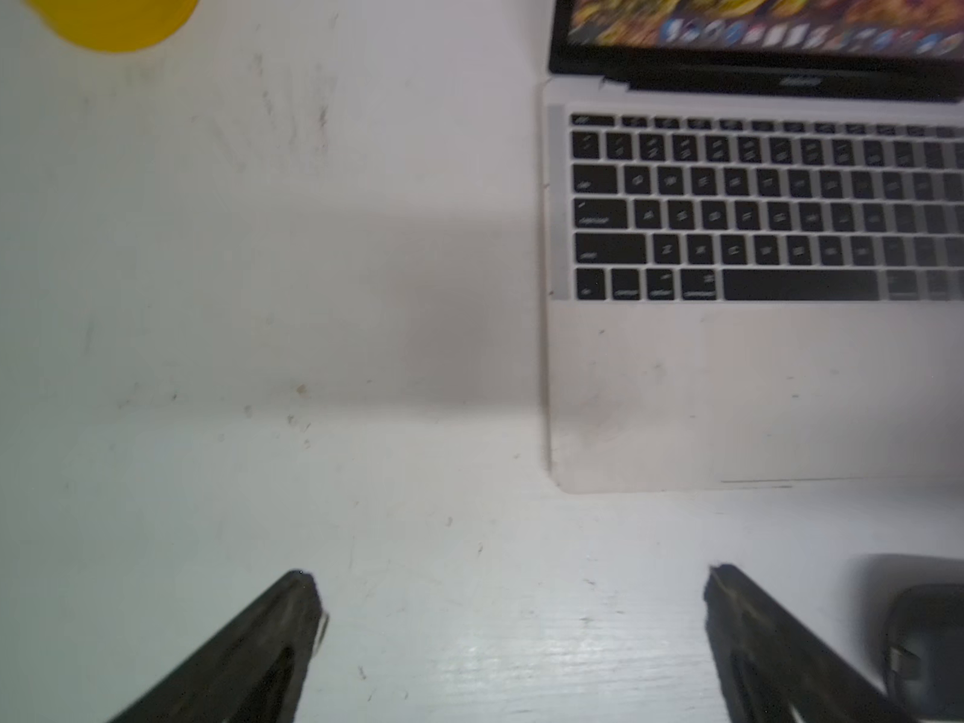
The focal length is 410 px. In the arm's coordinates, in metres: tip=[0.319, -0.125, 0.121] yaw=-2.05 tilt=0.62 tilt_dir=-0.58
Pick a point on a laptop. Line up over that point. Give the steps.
Laptop: pixel (812, 252)
Spot straight below the gripper: (500, 498)
Offset right in the picture: about 0.174 m
Offset up in the picture: about 0.123 m
Picture right, in the arm's axes = (cos(yaw), sin(yaw)) = (cos(-2.05), sin(-2.05)) = (-0.461, -0.887)
Picture up, in the arm's axes = (-sin(yaw), cos(yaw)) = (0.887, -0.461)
Move = offset right * picture right + offset up * picture up = 0.174 * (-0.461, -0.887) + 0.123 * (0.887, -0.461) = (0.029, -0.211) m
New position = tip + move = (0.319, -0.125) + (0.029, -0.211) = (0.348, -0.336) m
Length of the move = sqrt(0.029^2 + (-0.211)^2) = 0.213 m
Lined up to begin with (within 0.02 m)? 0.213 >= 0.02, so no
